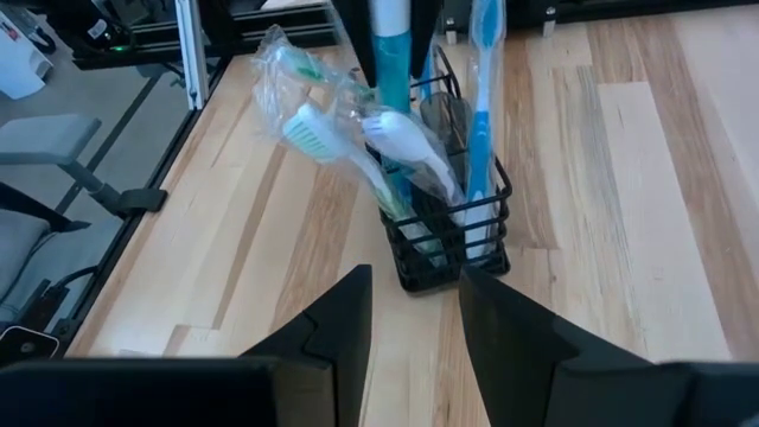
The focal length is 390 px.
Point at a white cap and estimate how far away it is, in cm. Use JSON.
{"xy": [399, 18], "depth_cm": 17.7}
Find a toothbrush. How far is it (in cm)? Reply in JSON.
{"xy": [480, 138], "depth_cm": 21.6}
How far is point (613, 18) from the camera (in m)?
0.419
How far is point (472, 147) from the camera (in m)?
0.222
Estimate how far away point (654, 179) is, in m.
0.304
